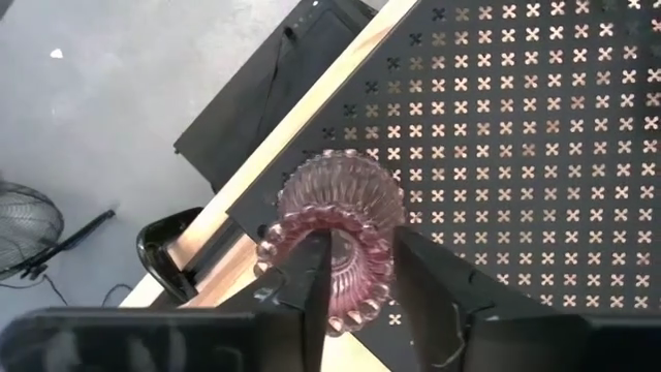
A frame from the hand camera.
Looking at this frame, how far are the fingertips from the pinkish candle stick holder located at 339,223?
0.011 metres.
